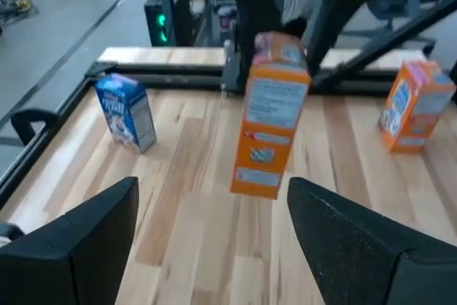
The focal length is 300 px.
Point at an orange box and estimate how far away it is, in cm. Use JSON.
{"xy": [423, 89], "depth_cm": 39.5}
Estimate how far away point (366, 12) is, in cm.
262.9
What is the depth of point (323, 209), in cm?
8.3
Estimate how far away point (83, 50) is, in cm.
286.2
